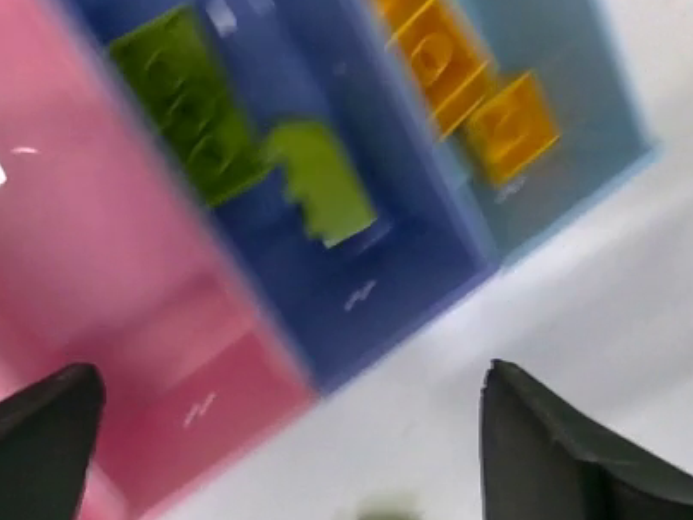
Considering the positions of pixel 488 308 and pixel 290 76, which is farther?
pixel 488 308

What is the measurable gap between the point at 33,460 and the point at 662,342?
0.342 m

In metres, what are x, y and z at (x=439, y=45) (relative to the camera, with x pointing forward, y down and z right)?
(0.243, -0.074, 0.032)

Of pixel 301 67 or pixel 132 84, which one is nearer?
pixel 132 84

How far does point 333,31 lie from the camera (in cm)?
22.6

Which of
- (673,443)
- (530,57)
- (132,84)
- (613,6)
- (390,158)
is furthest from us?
(673,443)

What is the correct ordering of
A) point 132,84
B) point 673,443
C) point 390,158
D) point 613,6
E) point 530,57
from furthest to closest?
point 673,443 > point 613,6 > point 530,57 > point 390,158 > point 132,84

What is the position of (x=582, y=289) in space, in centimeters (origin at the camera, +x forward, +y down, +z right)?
(34.2, 1.5, 11.5)

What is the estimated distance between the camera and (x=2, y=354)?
0.193 meters

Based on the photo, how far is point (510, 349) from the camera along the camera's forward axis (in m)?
0.334

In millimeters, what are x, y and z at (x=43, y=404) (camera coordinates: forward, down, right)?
(112, 25, -53)

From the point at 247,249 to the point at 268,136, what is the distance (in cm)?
4.7

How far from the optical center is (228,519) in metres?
0.298

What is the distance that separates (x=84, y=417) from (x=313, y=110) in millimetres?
171

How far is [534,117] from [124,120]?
0.170m

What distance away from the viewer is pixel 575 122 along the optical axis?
27.6 cm

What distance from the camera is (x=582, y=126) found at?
0.899ft

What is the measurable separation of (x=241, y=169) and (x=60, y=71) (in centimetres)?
7.2

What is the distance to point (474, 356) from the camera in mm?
327

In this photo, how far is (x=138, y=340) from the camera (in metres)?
0.264

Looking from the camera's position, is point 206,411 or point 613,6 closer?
point 206,411

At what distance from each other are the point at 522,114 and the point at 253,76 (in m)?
0.109

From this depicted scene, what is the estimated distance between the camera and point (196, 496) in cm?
28.9
